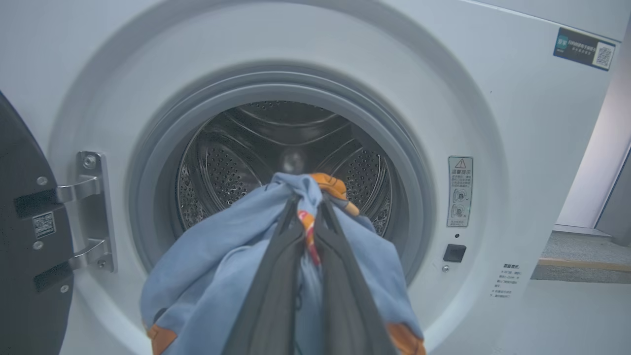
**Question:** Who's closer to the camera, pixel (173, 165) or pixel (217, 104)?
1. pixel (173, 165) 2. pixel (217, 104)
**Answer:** 2

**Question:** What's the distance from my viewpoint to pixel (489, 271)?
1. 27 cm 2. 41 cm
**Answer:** 1

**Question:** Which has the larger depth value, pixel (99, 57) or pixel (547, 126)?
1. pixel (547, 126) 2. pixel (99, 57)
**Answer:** 1

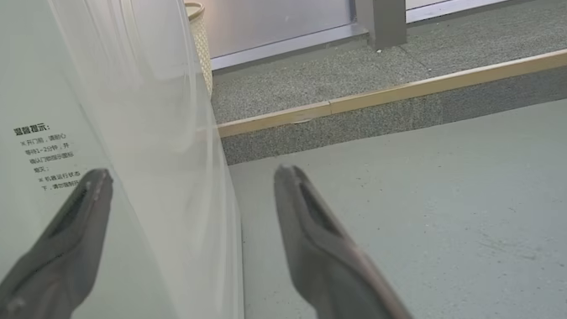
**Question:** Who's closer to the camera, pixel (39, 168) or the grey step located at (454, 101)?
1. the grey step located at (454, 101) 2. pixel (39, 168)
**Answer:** 2

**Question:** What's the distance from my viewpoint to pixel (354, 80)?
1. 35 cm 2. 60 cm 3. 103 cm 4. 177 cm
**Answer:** 3

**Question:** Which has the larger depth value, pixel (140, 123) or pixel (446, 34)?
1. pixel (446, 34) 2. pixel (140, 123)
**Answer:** 1

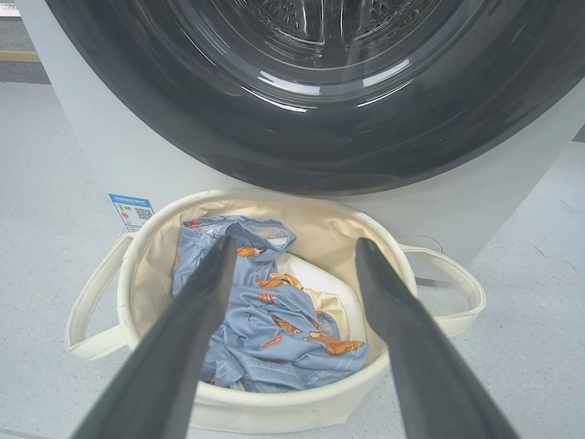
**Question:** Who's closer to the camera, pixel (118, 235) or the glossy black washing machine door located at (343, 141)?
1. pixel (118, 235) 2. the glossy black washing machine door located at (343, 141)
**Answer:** 2

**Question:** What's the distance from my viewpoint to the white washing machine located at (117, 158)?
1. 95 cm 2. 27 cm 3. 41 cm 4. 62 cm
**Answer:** 3

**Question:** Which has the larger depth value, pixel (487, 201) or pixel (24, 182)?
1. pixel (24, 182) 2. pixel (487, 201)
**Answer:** 1

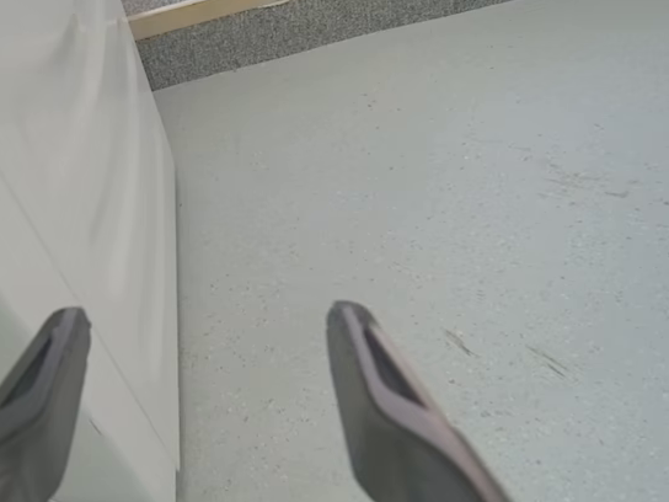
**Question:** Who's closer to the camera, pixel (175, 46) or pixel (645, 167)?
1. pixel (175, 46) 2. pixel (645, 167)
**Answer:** 2

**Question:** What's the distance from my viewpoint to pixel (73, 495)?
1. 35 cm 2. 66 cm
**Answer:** 1

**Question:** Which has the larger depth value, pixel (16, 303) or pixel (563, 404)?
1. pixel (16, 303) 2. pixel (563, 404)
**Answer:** 2

